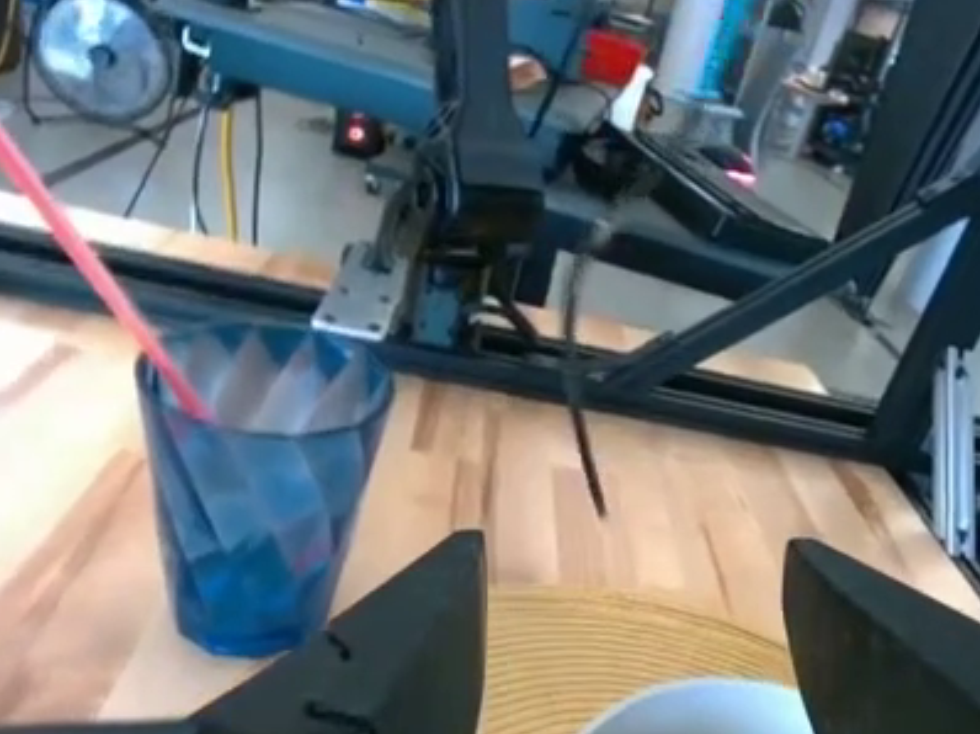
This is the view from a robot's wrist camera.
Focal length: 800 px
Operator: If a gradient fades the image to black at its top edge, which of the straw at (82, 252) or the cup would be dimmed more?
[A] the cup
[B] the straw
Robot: B
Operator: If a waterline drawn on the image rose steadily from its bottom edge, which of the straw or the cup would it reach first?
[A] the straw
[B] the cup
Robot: B
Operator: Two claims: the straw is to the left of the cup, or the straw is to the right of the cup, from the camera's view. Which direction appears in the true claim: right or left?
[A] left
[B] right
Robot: A
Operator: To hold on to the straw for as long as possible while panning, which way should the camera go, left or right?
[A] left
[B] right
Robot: A
